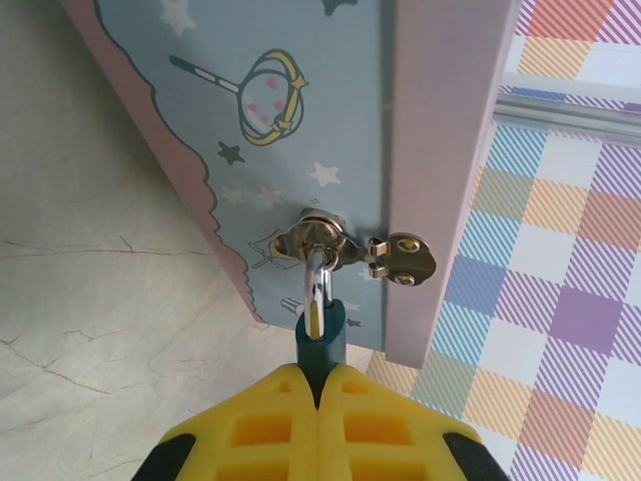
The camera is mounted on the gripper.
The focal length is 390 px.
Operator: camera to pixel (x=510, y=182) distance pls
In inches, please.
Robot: 28.3 in
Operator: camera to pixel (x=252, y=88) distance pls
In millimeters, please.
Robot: 71 mm
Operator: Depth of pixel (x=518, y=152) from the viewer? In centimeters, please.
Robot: 72.7 cm
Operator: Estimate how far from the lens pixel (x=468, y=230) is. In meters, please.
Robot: 0.720 m
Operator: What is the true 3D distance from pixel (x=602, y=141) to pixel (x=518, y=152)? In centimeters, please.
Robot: 13.6 cm
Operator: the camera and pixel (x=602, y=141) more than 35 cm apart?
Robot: yes
